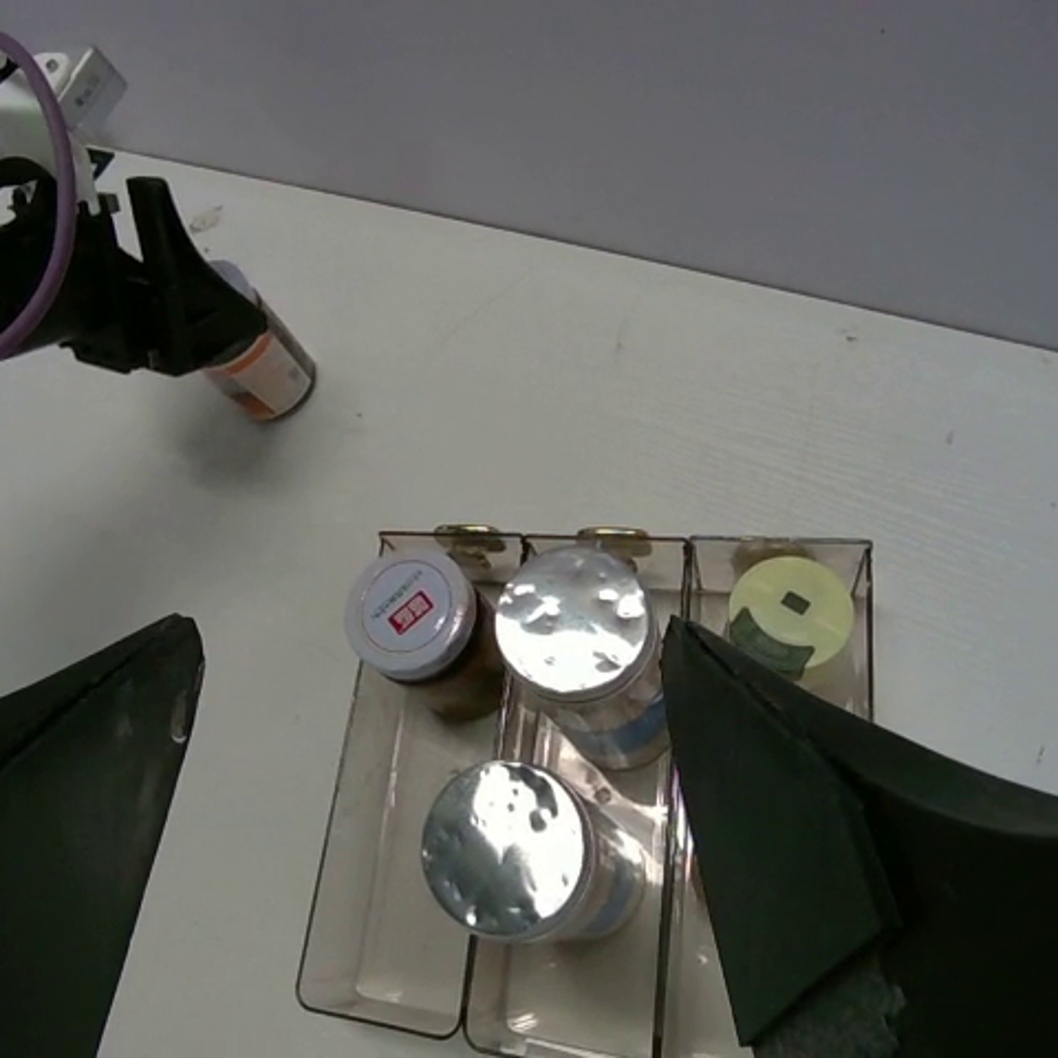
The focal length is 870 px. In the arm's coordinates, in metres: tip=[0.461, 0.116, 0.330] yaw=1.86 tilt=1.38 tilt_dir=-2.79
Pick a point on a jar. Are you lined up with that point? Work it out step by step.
Jar: pixel (527, 865)
Spot straight below the gripper: (588, 810)
Error right in the image: about -0.021 m
Error up in the image: about -0.017 m
Image right, in the arm's axes = (cos(yaw), sin(yaw)) = (cos(1.86), sin(1.86)) = (-0.285, 0.958)
Image up, in the arm's axes = (-sin(yaw), cos(yaw)) = (-0.958, -0.285)
Move = error right * image right + error up * image up = -0.021 * (-0.285, 0.958) + (-0.017) * (-0.958, -0.285) = (0.022, -0.015) m
New position = tip + move = (0.461, 0.116) + (0.022, -0.015) = (0.483, 0.101) m
Distance to move = sqrt(0.022^2 + (-0.015)^2) = 0.027 m
Lined up (within 0.02 m)? 0.027 >= 0.02, so no
